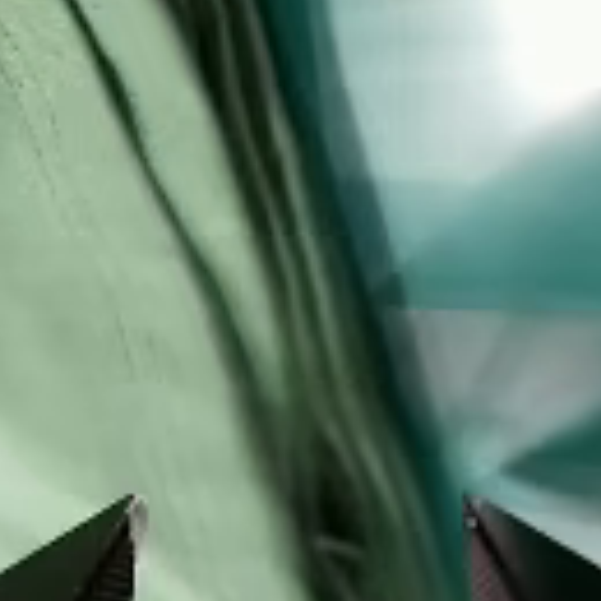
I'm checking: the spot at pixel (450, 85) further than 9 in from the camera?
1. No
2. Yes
1
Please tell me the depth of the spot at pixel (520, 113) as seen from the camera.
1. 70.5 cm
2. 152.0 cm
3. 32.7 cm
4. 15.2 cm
4
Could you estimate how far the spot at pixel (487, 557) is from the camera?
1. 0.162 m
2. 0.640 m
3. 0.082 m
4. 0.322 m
1
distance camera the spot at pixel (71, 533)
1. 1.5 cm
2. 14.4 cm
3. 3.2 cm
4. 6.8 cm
2
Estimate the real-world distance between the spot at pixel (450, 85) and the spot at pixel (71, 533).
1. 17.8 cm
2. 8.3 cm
2
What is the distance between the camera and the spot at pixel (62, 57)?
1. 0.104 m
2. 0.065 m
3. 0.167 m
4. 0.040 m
3
